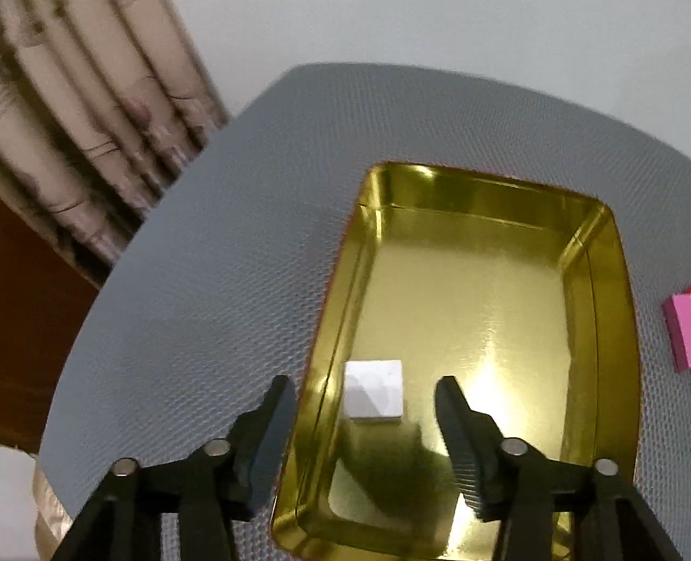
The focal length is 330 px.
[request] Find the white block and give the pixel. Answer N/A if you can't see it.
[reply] column 374, row 390
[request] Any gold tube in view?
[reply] no
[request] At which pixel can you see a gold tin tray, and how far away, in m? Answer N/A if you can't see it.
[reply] column 609, row 277, 0.154 meters
